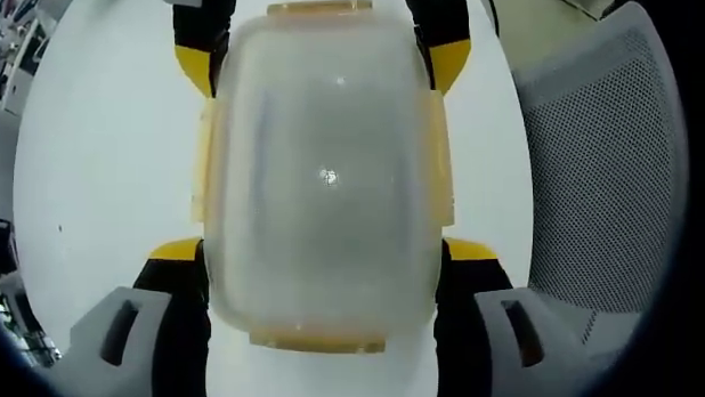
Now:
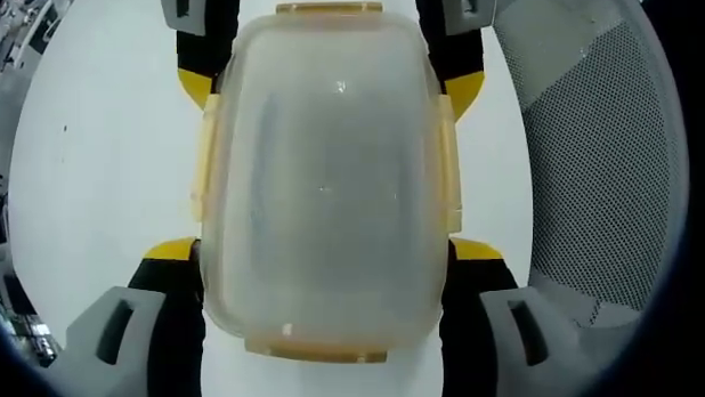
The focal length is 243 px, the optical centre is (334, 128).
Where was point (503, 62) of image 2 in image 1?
[529, 201]
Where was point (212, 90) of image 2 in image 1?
moved
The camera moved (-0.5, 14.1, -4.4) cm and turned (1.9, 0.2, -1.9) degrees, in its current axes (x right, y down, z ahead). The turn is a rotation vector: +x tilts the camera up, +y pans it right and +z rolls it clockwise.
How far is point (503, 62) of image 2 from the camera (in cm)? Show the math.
In image 1: (529, 201)
Lens distortion: too large to triangulate
Depth ≈ 19.5 cm
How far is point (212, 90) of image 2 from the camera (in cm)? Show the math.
In image 1: it moved, so can't triangulate
Depth ≈ 11.3 cm
